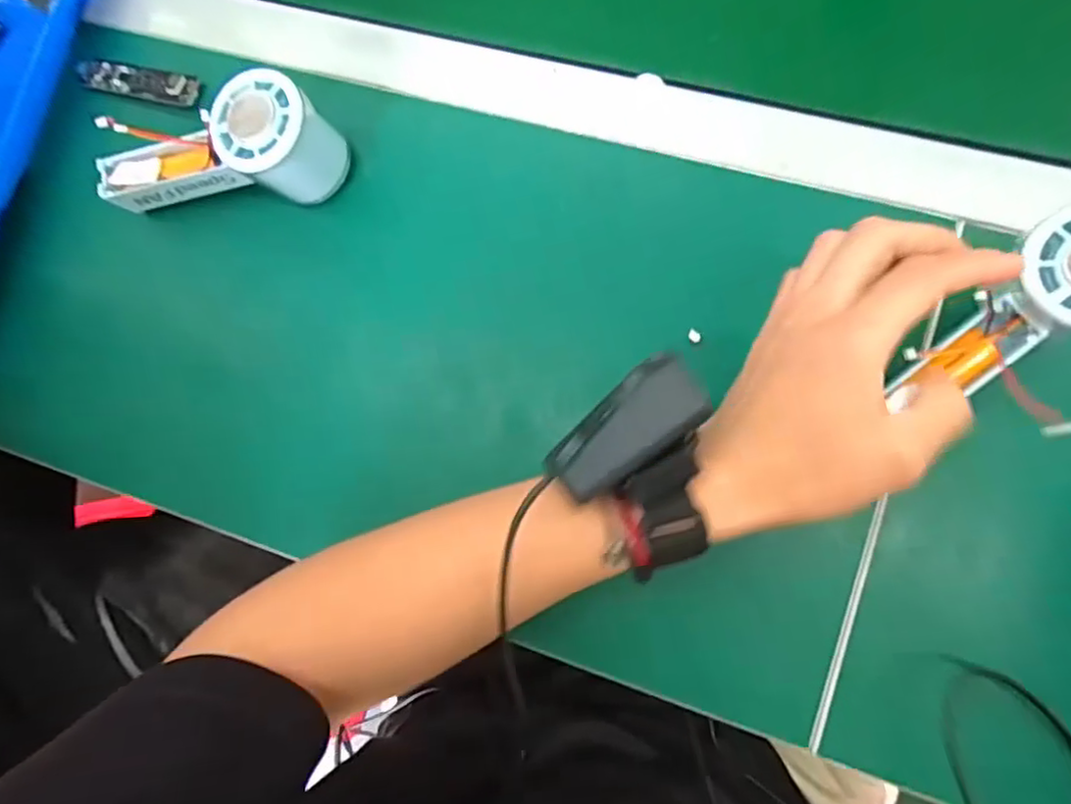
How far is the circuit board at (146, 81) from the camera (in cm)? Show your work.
Edge pixels: (75, 71), (200, 94)
Physical size ≈ 8.6 cm
Size in the image = √((200 - 75)² + (94 - 71)²) = 127 px
Focal length ≈ 620 px
Distance from the camera = focal length · physical size / size in the image = 620 · 8.6 / 127 = 42.0 cm
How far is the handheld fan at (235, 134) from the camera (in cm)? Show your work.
Edge pixels: (96, 162), (350, 149)
Physical size ≈ 15.4 cm
Size in the image = √((350 - 96)² + (162 - 149)²) = 254 px
Distance from the camera = focal length · physical size / size in the image = 620 · 15.4 / 254 = 37.6 cm
